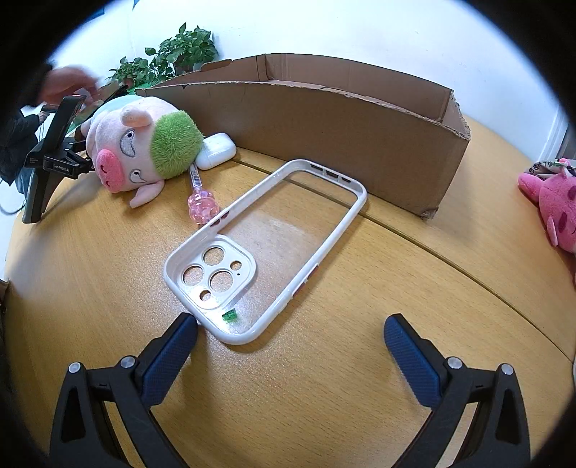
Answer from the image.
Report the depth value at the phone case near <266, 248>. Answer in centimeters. 14.1 cm
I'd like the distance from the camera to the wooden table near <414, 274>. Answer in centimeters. 12.8 cm
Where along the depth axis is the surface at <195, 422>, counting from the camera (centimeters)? 7.8 cm
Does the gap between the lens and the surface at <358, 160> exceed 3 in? yep
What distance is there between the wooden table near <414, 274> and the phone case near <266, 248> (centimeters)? 9.9 cm
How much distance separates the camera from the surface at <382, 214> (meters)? 0.159 m
